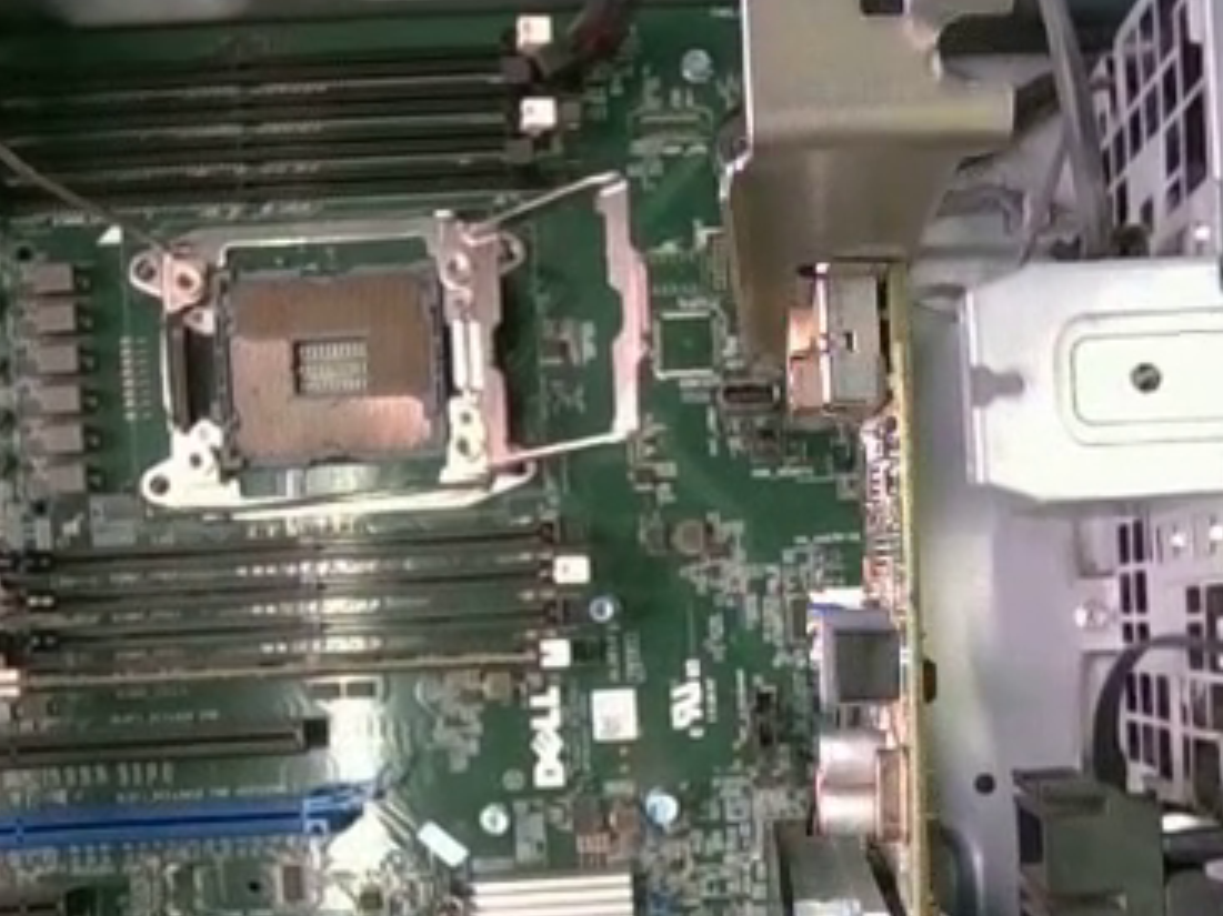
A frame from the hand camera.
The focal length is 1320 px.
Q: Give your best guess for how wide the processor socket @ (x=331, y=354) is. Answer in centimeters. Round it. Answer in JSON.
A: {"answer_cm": 5}
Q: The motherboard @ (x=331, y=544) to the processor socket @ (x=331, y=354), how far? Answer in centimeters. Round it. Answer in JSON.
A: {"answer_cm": 5}
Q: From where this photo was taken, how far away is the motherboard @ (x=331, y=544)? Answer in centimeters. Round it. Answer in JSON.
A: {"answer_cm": 34}
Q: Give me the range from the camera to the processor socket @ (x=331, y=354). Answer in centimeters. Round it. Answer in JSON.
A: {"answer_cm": 34}
